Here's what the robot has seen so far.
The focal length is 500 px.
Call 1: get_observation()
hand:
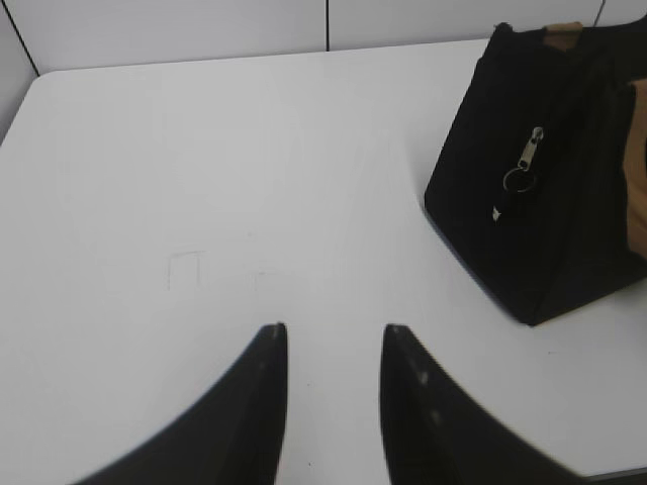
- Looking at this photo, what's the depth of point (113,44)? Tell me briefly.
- The camera depth at point (113,44) is 638 millimeters.
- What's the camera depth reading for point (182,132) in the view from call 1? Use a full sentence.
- The estimated depth of point (182,132) in the view from call 1 from the camera is 566 millimeters.
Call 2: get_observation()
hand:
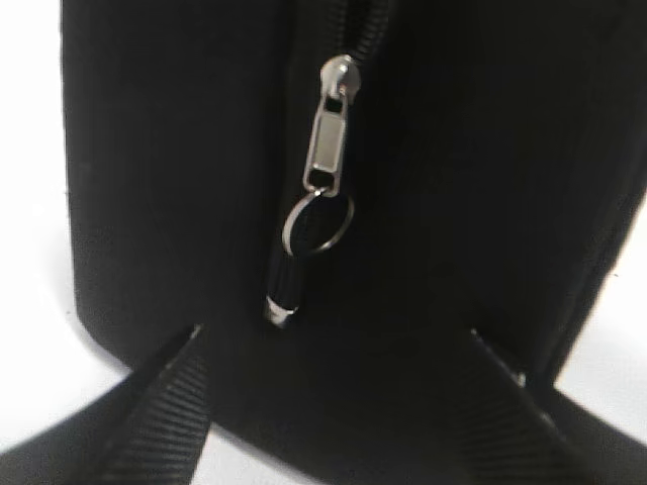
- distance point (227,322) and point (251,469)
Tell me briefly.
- The Euclidean distance from point (227,322) to point (251,469) measures 51 millimeters.
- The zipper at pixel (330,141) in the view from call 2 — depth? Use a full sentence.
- Judging by eye, the zipper at pixel (330,141) in the view from call 2 is 117 millimeters from the camera.
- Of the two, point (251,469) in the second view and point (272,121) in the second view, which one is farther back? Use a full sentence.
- Seen from the camera, of point (251,469) in the second view and point (272,121) in the second view the further one is point (251,469) in the second view.
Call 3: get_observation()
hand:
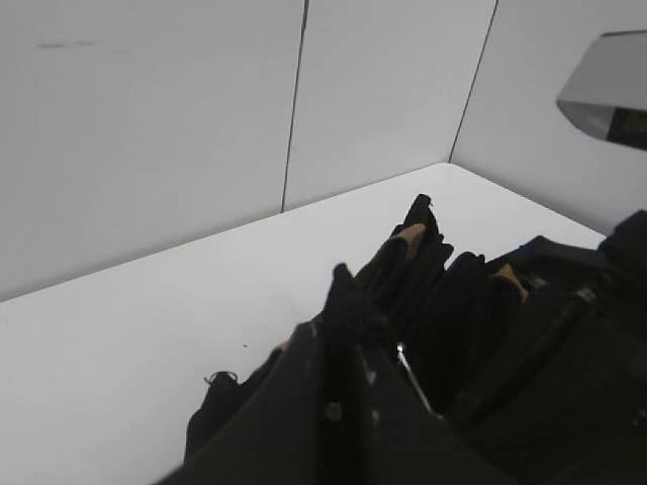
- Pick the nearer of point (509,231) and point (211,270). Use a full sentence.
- Out of point (509,231) and point (211,270), closest to the camera is point (211,270).
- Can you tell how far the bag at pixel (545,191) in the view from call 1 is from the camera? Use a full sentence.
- The distance from the camera to the bag at pixel (545,191) in the view from call 1 is 310 millimeters.
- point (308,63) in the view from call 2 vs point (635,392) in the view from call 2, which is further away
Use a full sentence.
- Between point (635,392) in the view from call 2 and point (308,63) in the view from call 2, the one that lies farther from the camera is point (635,392) in the view from call 2.
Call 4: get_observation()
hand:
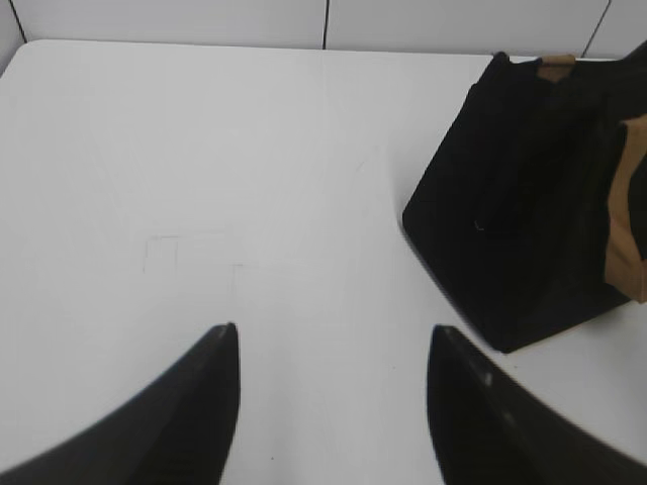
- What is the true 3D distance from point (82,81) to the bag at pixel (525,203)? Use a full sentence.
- The direct distance between point (82,81) and the bag at pixel (525,203) works out to 534 millimeters.
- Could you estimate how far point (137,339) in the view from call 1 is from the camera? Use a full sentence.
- In camera coordinates, point (137,339) in the view from call 1 has a depth of 380 millimeters.
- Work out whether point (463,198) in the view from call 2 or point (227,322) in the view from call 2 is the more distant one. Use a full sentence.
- Of point (463,198) in the view from call 2 and point (227,322) in the view from call 2, the camera is farther from point (227,322) in the view from call 2.
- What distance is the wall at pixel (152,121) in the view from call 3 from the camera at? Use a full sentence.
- Along the camera's viewing axis, the wall at pixel (152,121) in the view from call 3 is 493 millimeters out.
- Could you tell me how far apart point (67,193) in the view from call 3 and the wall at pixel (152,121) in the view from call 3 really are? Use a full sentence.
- The segment joining point (67,193) in the view from call 3 and the wall at pixel (152,121) in the view from call 3 has a length of 104 millimeters.
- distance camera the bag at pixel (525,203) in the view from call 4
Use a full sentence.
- The camera depth at the bag at pixel (525,203) in the view from call 4 is 307 millimeters.
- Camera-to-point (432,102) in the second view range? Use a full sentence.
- The range from the camera to point (432,102) in the second view is 106 millimeters.
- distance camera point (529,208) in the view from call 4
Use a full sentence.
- The distance between the camera and point (529,208) in the view from call 4 comes out to 307 millimeters.
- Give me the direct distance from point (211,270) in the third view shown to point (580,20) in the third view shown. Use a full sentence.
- The straight-line distance between point (211,270) in the third view shown and point (580,20) in the third view shown is 613 millimeters.
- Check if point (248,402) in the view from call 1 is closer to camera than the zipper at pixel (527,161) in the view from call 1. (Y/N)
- Y.
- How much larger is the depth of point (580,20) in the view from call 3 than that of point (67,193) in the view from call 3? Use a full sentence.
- Point (580,20) in the view from call 3 sits deeper in the scene than point (67,193) in the view from call 3, by 238 millimeters.
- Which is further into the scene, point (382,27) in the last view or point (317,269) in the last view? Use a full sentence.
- Between point (382,27) in the last view and point (317,269) in the last view, the object deeper in the scene is point (382,27) in the last view.
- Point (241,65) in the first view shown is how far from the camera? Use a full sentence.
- Along the camera's viewing axis, point (241,65) in the first view shown is 669 millimeters out.
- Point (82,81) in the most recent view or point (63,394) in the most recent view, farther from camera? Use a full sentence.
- Of the pair point (82,81) in the most recent view and point (63,394) in the most recent view, the one farther out is point (82,81) in the most recent view.
